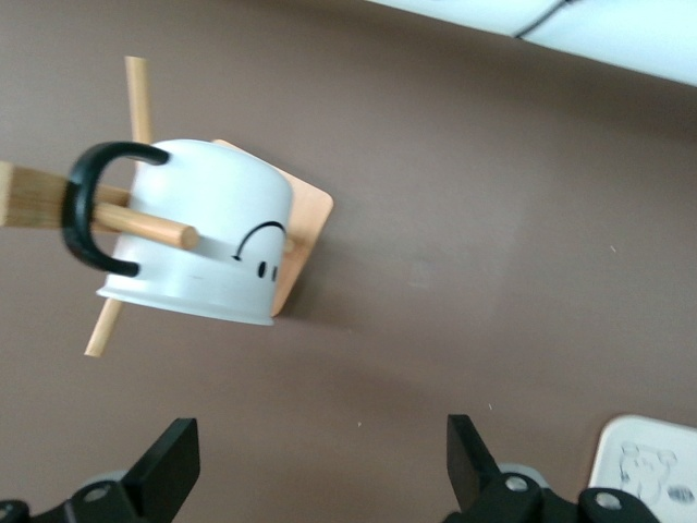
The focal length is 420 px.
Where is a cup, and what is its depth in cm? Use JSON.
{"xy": [207, 185], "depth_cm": 21.1}
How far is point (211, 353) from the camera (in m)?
0.511
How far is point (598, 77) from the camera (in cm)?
47.0
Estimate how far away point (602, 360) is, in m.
0.479
